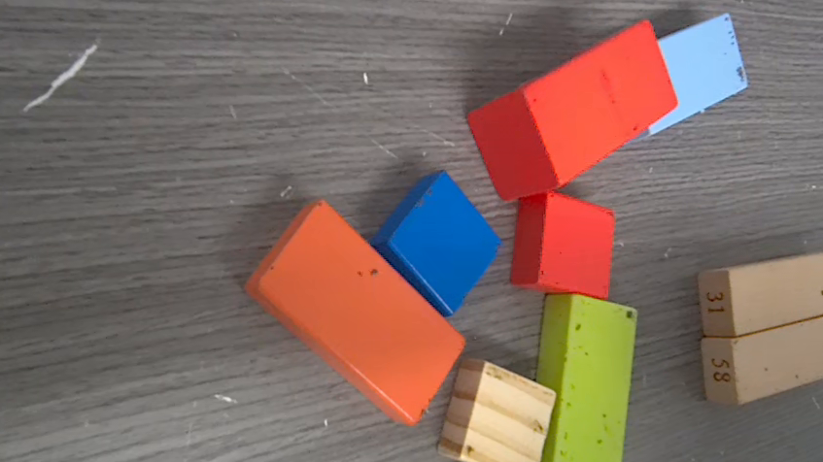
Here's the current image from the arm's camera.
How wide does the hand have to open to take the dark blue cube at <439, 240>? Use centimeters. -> 3.2 cm, roughly.
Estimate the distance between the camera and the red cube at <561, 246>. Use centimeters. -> It's roughly 21.3 cm from the lens.
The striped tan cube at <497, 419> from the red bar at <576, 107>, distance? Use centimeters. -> Just about 9.2 cm.
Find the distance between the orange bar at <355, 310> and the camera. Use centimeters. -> Its depth is about 17.9 cm.
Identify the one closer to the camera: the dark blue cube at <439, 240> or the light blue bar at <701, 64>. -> The dark blue cube, by the look of it.
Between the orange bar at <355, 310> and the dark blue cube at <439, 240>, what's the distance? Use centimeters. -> Somewhere around 3.4 cm.
